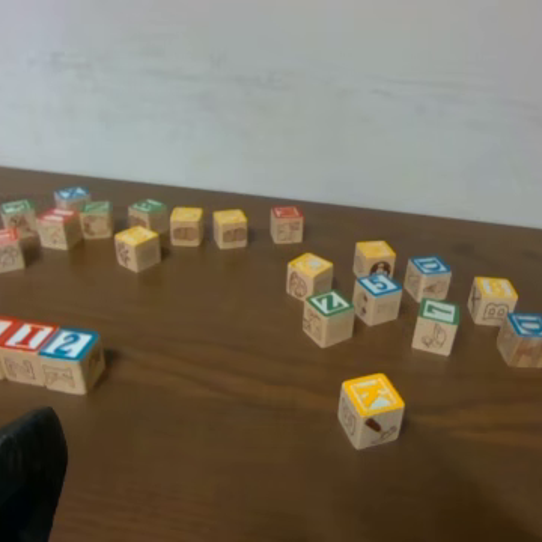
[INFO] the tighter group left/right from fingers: right: 4.4 in
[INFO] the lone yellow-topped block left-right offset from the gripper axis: right: 1.6 in
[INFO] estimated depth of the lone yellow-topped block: 11.4 in
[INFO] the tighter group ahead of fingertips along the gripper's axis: 12.5 in
